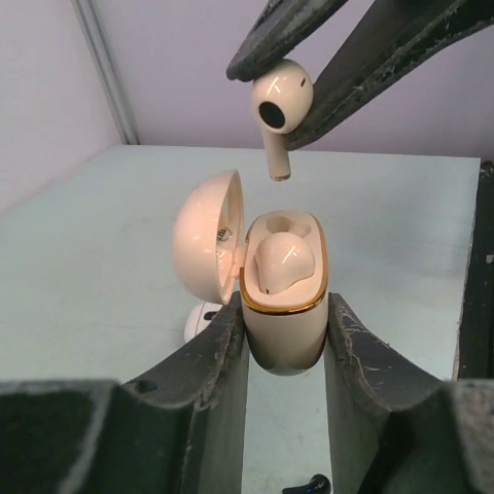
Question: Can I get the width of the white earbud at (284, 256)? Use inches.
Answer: Looks like 0.6 inches.

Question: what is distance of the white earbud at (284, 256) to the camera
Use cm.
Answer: Around 10.8 centimetres.

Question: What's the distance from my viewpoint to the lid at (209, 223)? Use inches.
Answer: Looks like 4.0 inches.

